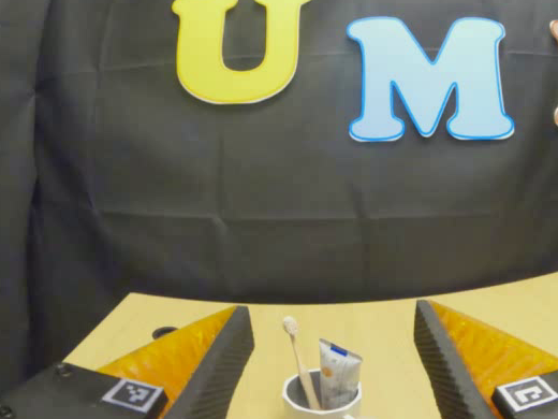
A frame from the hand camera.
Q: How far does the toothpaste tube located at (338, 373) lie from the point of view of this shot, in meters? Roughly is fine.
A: Maybe 0.33 meters.
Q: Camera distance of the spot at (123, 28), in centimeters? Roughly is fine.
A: It's 79 centimeters away.
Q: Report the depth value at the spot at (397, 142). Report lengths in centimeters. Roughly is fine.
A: Roughly 78 centimeters from the viewpoint.
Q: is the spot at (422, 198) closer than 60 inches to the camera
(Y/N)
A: Y
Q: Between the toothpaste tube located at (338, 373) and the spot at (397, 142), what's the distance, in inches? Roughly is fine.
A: Somewhere around 25 inches.
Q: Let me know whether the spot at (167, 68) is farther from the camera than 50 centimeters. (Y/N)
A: Y
